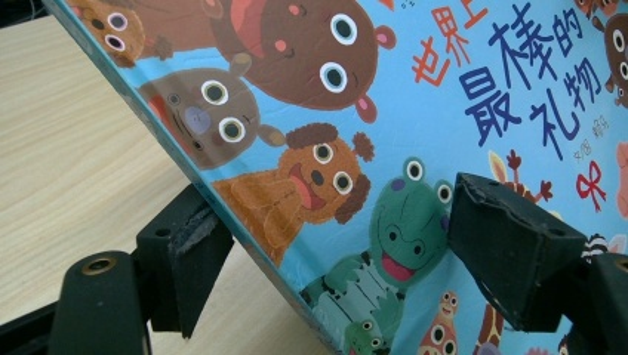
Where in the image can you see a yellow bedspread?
no yellow bedspread in this image
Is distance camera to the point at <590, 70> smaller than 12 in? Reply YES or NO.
YES
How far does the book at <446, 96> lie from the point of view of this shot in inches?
4.0 in
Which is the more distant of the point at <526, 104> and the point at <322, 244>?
the point at <526, 104>
